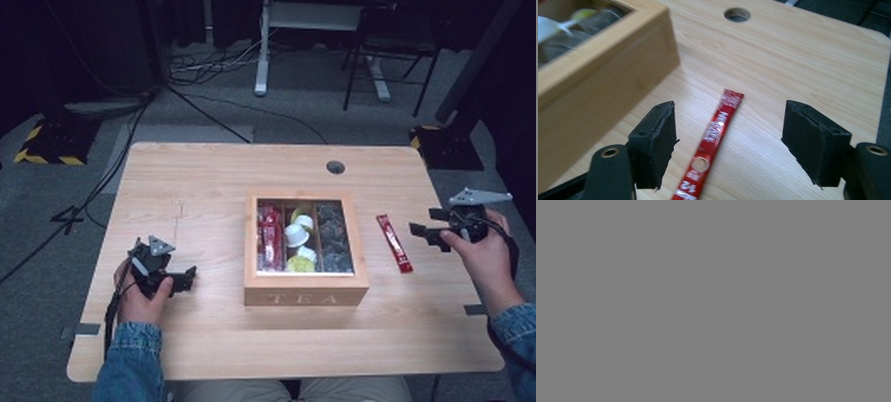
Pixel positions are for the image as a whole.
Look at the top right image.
Seen from the camera, the spot at pixel <598, 174> lies at a depth of 5 centimeters.
The z-distance from the camera to the box wall at <600, 96> is 18 centimeters.
Measured in 3D, the distance from the red sachet at <710, 143> to the box wall at <600, 96> is 12 centimeters.
Given the spot at pixel <823, 134> and the spot at pixel <567, 176>, the farther one from the lens is the spot at pixel <567, 176>.
Relative to the camera, the red sachet at <710, 143> sits at a depth of 19 centimeters.
From the lens, the spot at pixel <600, 139> is about 20 centimeters away.
Along the camera's viewing axis, the spot at pixel <840, 135> is 6 centimeters out.
The depth at the spot at pixel <550, 93> is 14 centimeters.
